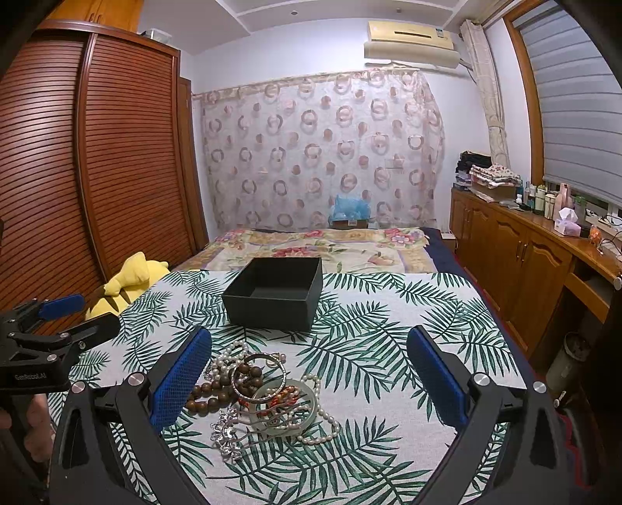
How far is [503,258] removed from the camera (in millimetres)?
1161

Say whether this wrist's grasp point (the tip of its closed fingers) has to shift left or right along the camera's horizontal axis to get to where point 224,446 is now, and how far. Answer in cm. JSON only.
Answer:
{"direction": "left", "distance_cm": 8.4}

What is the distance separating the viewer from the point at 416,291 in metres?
0.389

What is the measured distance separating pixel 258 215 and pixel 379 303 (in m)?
2.123

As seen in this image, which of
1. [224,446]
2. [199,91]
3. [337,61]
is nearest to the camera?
[224,446]

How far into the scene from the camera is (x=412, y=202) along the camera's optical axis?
202.0cm

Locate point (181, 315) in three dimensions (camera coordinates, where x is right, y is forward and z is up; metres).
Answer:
(-0.232, 0.381, -0.097)

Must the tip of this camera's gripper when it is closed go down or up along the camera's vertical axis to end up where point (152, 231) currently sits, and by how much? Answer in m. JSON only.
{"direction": "up", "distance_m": 0.200}

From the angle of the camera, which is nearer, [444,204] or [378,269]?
[378,269]

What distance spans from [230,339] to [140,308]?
0.823 feet

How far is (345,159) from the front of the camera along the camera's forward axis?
2.013 metres

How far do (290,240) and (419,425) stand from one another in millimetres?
1396

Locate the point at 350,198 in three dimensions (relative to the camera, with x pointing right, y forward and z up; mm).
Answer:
(373, 2142, 590)

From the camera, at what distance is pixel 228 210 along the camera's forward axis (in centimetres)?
235.8

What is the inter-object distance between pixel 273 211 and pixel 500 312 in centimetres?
212.6

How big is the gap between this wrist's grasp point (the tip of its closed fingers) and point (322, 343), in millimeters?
193

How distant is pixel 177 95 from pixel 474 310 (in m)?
1.754

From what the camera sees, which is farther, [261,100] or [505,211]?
[261,100]

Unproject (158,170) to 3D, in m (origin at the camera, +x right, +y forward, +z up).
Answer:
(-0.849, 1.079, 0.516)

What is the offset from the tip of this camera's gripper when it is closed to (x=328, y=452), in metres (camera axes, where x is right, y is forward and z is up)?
(0.016, 0.041, -0.140)

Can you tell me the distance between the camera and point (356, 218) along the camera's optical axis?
2092mm

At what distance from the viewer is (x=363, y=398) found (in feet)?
0.729

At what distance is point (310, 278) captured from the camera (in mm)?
425

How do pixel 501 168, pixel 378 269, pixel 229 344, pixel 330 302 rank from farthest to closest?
pixel 501 168 > pixel 378 269 > pixel 330 302 > pixel 229 344

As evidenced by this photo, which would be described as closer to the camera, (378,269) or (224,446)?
(224,446)

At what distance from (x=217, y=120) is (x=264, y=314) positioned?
2.388 m

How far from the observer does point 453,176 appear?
1872mm
